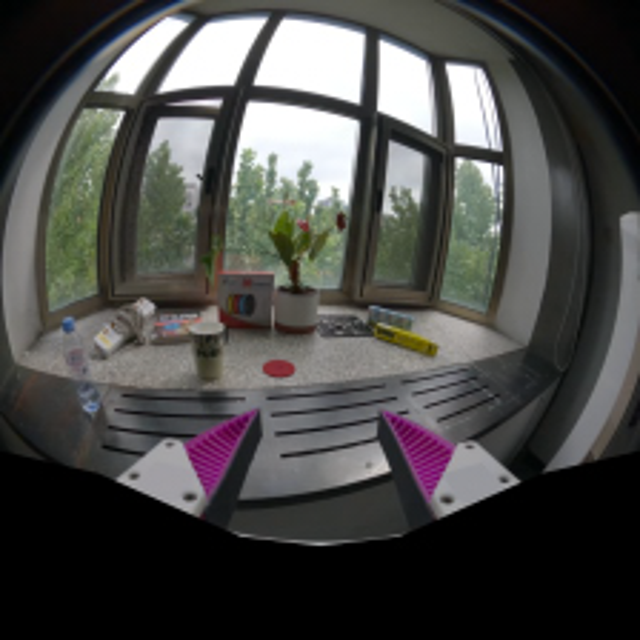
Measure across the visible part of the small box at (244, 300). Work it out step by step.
Physical size ≈ 19.4 cm
Opposite edges: (218, 300), (270, 300)
Size in pixels = 270 - 218 = 52 px
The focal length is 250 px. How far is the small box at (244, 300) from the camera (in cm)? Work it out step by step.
Distance = focal length · physical size / size in pixels = 250 · 19.4 / 52 = 93.3 cm
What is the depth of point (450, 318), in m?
1.394
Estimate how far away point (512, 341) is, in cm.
110.6
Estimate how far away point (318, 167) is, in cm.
111.9
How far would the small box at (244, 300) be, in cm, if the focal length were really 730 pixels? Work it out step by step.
Distance = focal length · physical size / size in pixels = 730 · 19.4 / 52 = 272.3 cm
